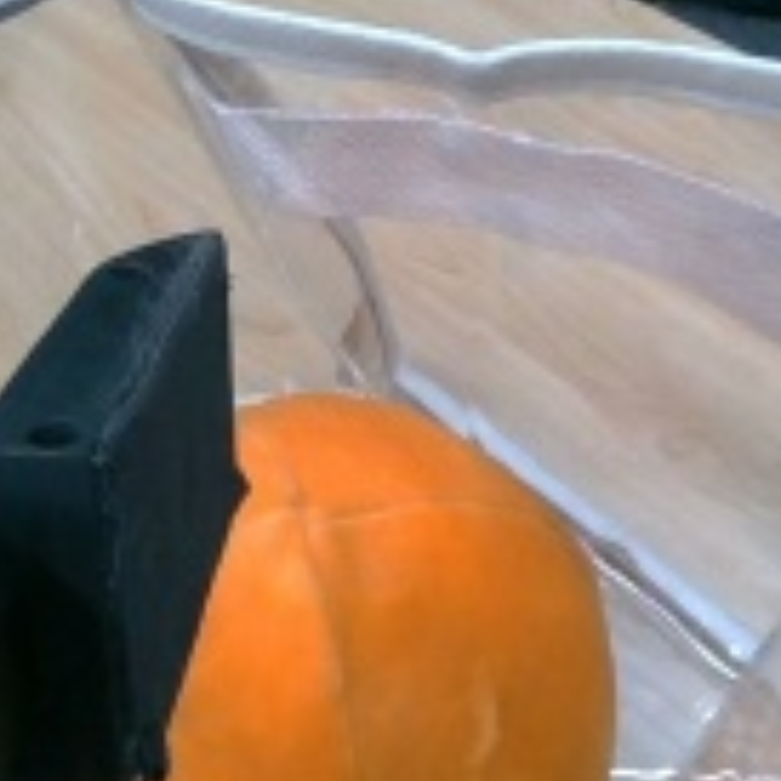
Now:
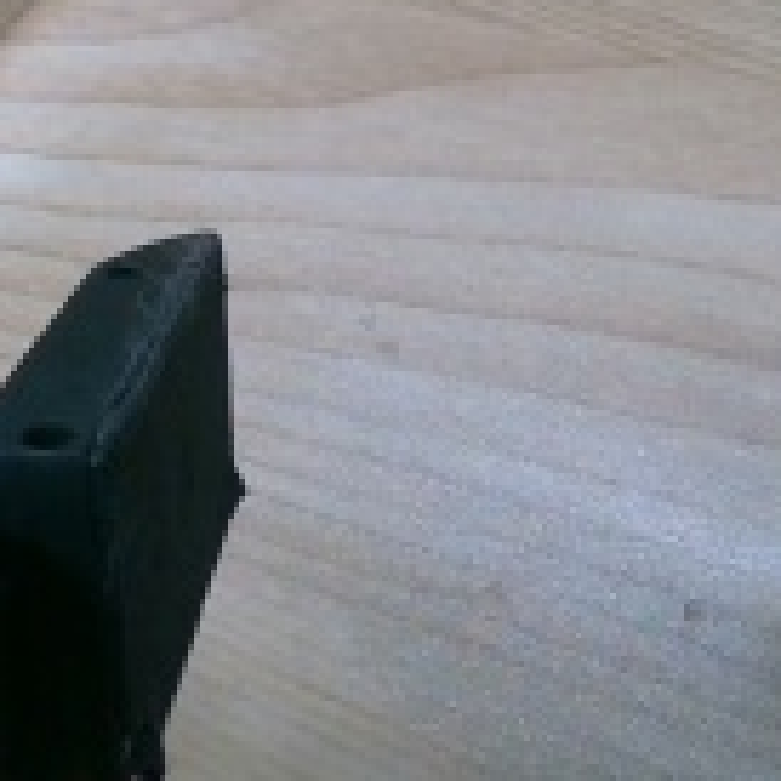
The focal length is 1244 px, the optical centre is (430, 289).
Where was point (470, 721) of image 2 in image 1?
out of view
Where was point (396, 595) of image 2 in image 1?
out of view
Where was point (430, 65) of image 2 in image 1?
out of view
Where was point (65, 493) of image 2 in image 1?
on the gripper
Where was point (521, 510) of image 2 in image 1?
out of view
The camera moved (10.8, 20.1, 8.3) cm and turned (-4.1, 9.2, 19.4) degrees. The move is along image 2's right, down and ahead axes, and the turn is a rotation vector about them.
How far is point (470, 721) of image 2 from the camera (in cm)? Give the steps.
Match in image 1: out of view, so can't triangulate
Estimated depth ≈ 11.9 cm
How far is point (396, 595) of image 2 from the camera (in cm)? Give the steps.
Match in image 1: out of view, so can't triangulate
Estimated depth ≈ 12.7 cm
